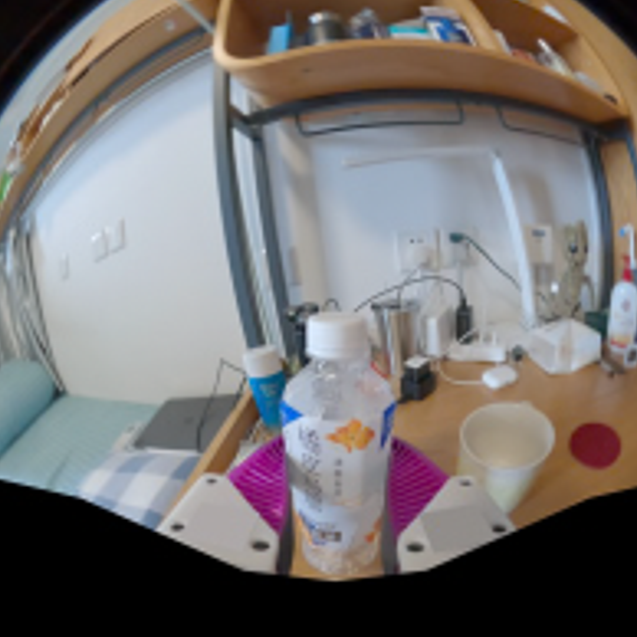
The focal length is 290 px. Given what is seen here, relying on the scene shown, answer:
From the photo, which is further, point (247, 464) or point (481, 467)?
point (481, 467)

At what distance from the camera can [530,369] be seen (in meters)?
0.381

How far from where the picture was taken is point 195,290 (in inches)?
25.41

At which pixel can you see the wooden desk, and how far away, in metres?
[444,415], 0.345 metres

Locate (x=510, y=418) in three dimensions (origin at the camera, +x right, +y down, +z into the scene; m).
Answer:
(0.179, 0.095, 0.212)

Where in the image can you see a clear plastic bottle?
(339, 448)

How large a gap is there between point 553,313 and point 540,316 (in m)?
0.036

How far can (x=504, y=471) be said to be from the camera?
149mm

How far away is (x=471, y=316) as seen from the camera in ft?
1.508

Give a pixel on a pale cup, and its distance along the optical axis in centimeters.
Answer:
(507, 454), 21.8 centimeters

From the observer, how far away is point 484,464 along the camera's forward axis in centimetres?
16.2

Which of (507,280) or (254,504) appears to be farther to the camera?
(507,280)

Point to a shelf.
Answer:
(379, 70)

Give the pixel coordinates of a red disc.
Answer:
(595, 441)

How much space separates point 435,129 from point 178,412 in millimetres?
881

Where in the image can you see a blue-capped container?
(267, 379)

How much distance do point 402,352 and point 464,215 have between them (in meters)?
0.316

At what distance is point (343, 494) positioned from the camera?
107 millimetres

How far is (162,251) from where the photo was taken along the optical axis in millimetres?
632

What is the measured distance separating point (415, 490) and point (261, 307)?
0.542 meters

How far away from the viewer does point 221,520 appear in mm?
68

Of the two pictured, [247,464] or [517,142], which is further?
[517,142]

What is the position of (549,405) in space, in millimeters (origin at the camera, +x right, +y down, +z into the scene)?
(319, 122, 285)
